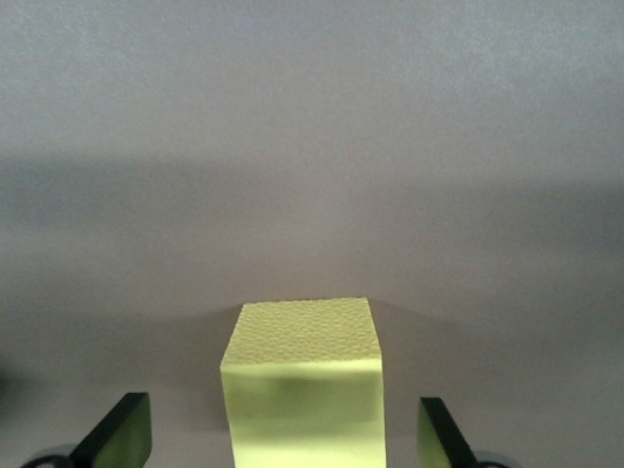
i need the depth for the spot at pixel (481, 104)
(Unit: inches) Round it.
It's about 8 in away.
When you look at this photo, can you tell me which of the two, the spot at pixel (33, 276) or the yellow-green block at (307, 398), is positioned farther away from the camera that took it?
The spot at pixel (33, 276), by depth.
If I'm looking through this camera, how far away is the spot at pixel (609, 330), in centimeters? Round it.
Approximately 22 cm.
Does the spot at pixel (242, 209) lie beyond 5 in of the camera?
Yes.
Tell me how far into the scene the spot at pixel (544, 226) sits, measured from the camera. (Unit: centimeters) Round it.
20 cm.
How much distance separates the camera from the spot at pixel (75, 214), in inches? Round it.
Approximately 8 in.
